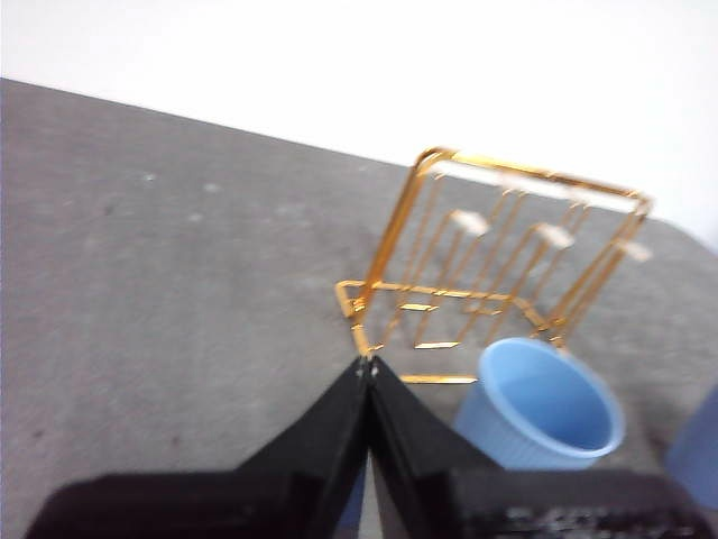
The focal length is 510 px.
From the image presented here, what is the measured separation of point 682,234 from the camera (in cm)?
101.0

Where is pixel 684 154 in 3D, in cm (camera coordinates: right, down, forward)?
(59.7, -21.8, 96.3)

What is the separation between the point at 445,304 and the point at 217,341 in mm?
246

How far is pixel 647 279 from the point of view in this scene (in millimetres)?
764

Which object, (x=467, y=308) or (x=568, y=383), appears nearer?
(x=568, y=383)

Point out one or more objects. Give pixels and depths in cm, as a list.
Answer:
- rack (539, 173): 39.4 cm

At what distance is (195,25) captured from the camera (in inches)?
25.41

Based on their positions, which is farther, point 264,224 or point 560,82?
point 560,82

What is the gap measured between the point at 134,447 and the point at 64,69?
54.6 centimetres

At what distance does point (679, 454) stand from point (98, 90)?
2.488 feet

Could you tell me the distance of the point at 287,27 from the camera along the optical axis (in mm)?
675

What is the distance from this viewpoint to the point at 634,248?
406mm

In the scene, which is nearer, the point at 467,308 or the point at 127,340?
the point at 127,340

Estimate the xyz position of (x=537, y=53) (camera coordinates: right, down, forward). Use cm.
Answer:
(25.9, -33.0, 77.8)

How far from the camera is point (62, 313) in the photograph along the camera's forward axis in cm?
36.0

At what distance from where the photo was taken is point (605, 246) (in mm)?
815

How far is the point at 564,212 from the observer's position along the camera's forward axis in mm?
885

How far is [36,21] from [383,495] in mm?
717
